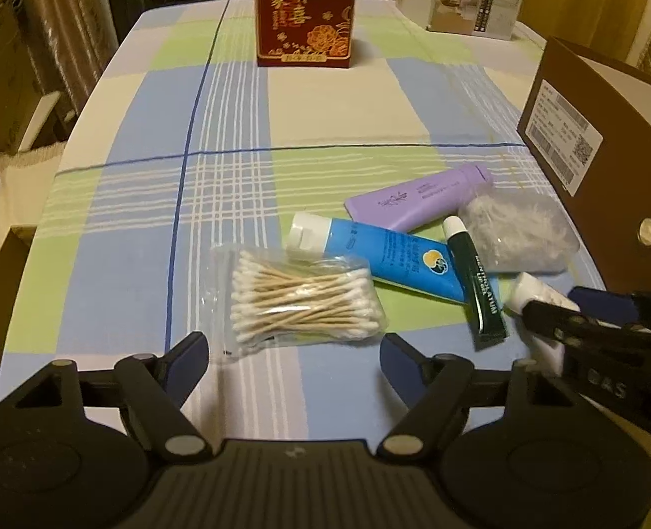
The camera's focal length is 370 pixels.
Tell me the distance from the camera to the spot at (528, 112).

I'd say 12.4 inches.

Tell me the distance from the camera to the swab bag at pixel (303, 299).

I'd say 7.6 inches.

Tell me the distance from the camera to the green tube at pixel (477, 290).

I'd say 8.2 inches.

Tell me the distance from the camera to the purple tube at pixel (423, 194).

I'd say 9.8 inches.

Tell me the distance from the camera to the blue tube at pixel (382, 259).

I'd say 8.4 inches.

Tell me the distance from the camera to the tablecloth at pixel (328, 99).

I'd say 13.5 inches.

